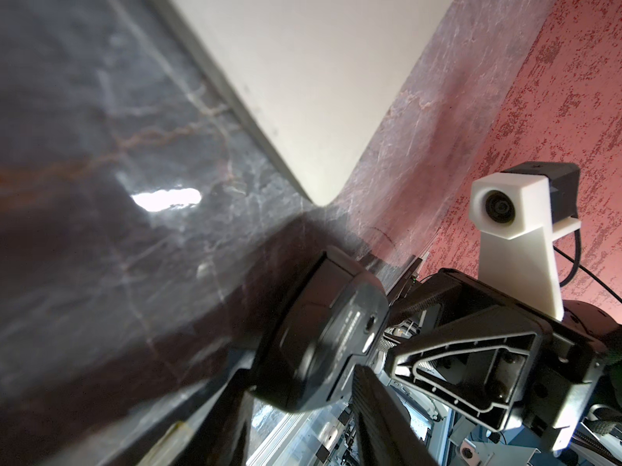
(1) What is the Euclidean distance between pixel [270, 211] and pixel [264, 413]?
Options: 10.6 inches | 5.3 inches
Solution: 5.3 inches
(2) the camera and pixel [222, 38] more than 2 inches apart?
Options: Yes | No
Solution: No
(3) Report the point-to-point distance between pixel [416, 101] and pixel [222, 38].
Options: 2.7 inches | 4.8 inches
Solution: 4.8 inches
